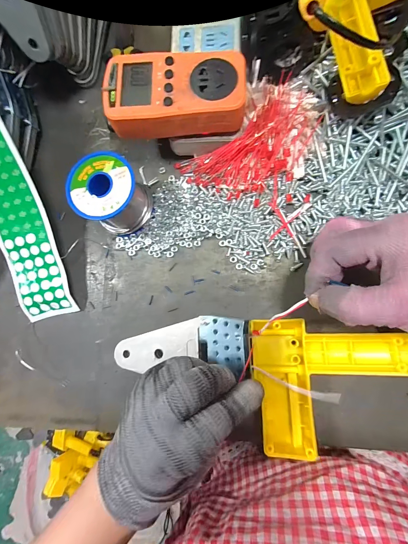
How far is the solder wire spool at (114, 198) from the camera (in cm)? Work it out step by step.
Edge pixels: (65, 196), (152, 196)
Actual span: about 9.0 cm
Span in the image = 152 - 65 = 87 px
Focal length: about 260 px
Distance = focal length * actual span / span in the image = 260 * 9.0 / 87 = 26.9 cm
